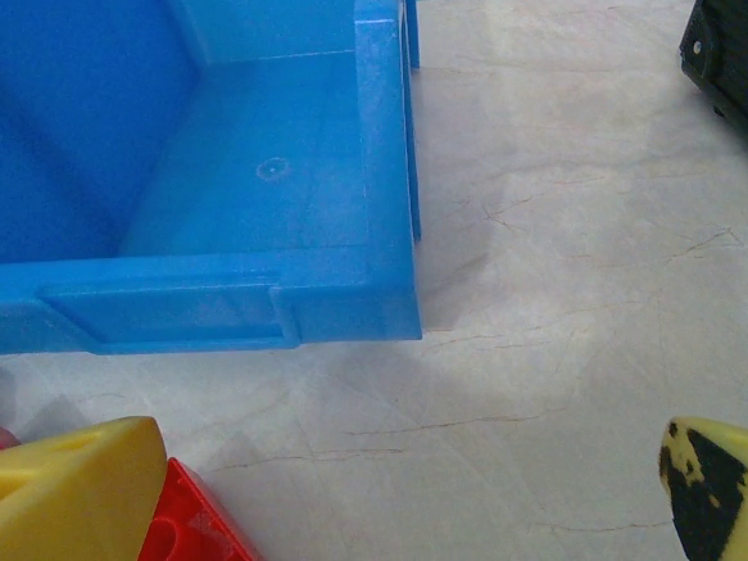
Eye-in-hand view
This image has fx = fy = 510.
(1) Gust hitting the blue tray near (209, 163) on its centre-facing side: would it move left or right in the photo?
Options: right | left
Solution: left
(2) To set a cup down as far from the blue tray near (209, 163) as possible, which side of the image should it go on, right or left?
Options: right | left
Solution: right
(3) Of the two upright gridlines in a rule-of-thirds overlay, which one, left or right, is closer to the red lego brick near (193, 529)?
Options: left | right
Solution: left
